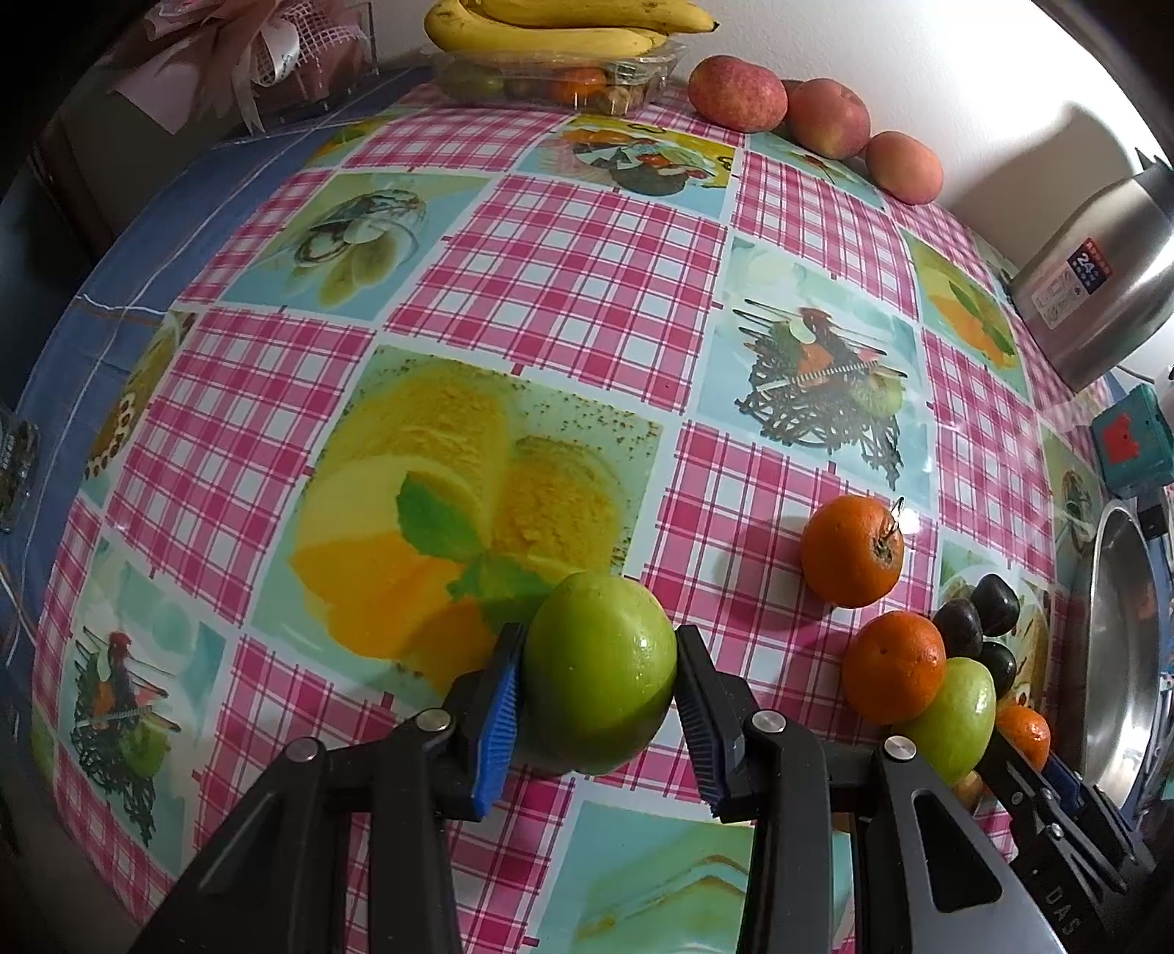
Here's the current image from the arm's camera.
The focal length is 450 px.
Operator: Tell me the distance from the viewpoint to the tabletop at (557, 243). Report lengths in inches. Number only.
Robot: 6.8
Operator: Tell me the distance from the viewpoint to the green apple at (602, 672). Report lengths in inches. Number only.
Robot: 3.5
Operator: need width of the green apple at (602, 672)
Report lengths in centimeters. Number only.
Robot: 3.4
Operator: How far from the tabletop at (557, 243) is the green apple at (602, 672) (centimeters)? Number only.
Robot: 17.5
